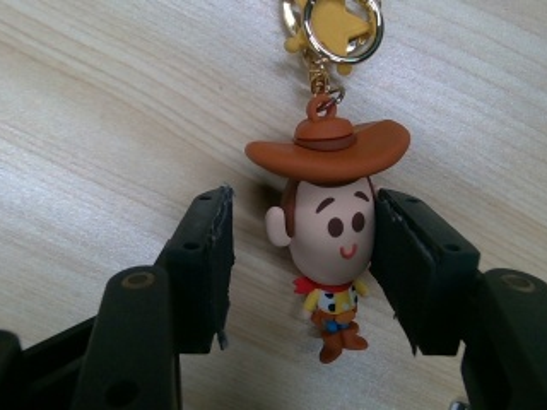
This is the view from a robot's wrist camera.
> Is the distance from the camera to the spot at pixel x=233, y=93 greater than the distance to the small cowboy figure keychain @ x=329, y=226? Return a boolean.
True
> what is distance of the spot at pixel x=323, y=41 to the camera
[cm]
It's 8.7 centimetres away.
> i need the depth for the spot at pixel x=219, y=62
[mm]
110 millimetres from the camera.
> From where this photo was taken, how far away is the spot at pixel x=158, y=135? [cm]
It's about 11.1 centimetres away.
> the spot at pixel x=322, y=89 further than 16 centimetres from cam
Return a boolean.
False
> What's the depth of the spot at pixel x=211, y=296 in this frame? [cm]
Looks like 7.3 centimetres.
